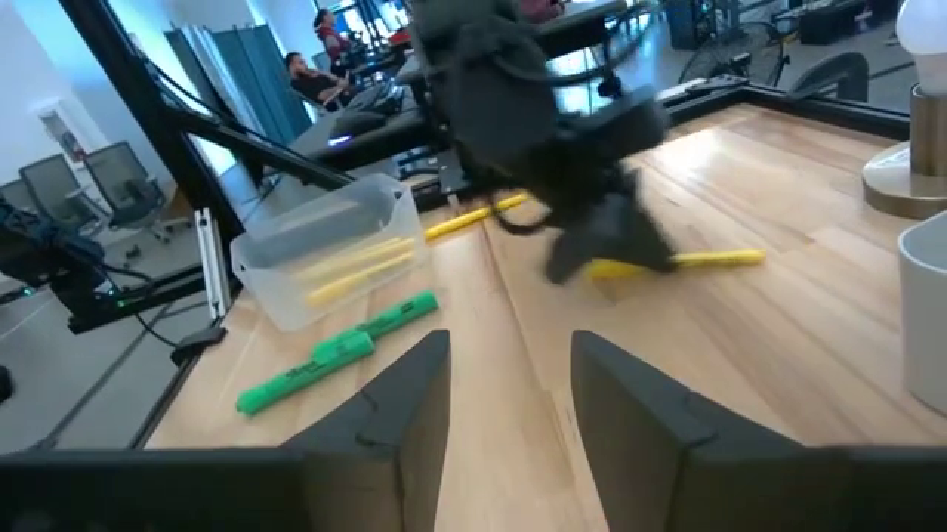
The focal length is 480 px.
Starting a slow upward pan at the bottom of the picture, which would a viewer see before the other: the green marker @ x=357, y=346 or the yellow marker @ x=718, y=259? -> the green marker
In the camera's view, should the gripper head right or left to get from the green marker @ x=357, y=346 to the yellow marker @ x=718, y=259? -> right
Would pushing the green marker @ x=357, y=346 toward the gripper mean moving it rightward in the camera's view? -> yes
